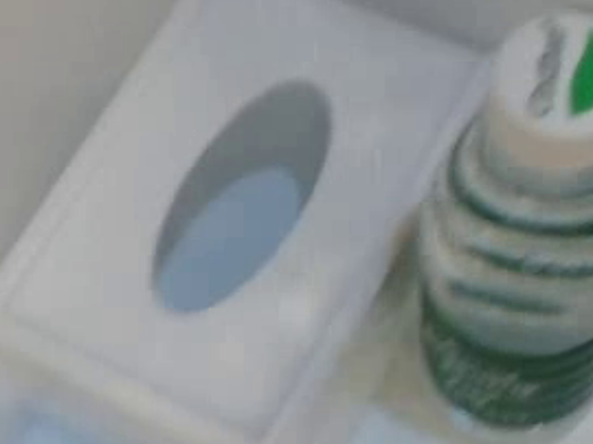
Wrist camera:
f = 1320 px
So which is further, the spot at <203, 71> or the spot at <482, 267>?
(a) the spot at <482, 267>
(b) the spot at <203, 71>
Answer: b
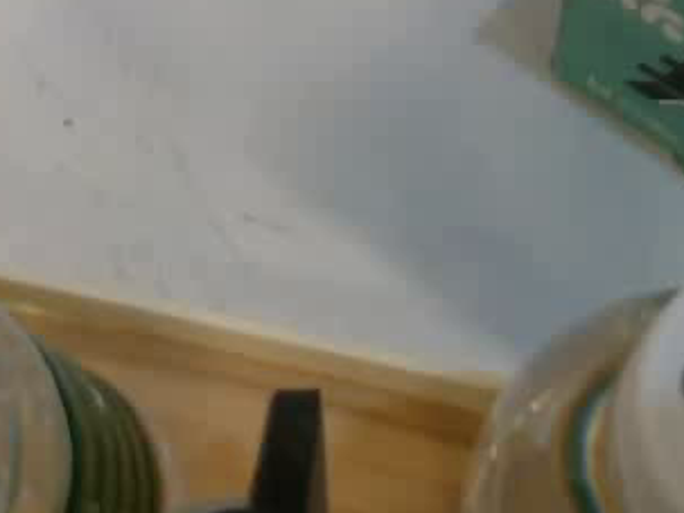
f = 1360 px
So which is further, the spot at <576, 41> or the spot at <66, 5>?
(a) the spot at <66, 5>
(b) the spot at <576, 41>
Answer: a
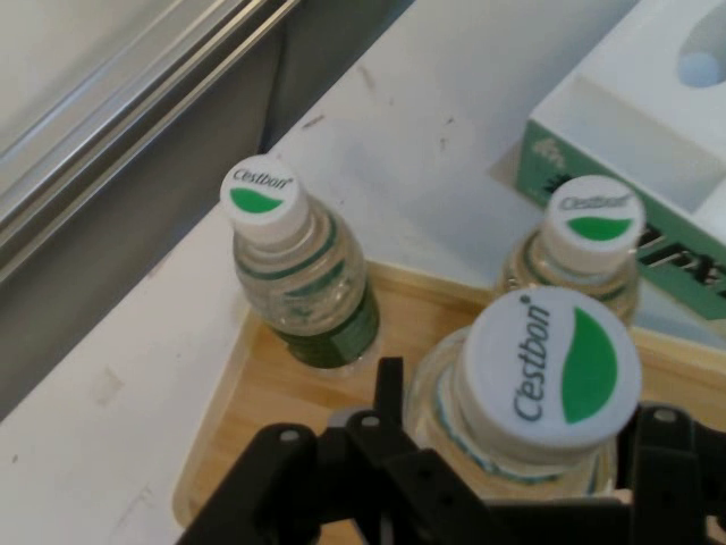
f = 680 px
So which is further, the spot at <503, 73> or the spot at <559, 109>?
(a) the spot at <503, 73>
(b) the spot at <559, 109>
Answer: a
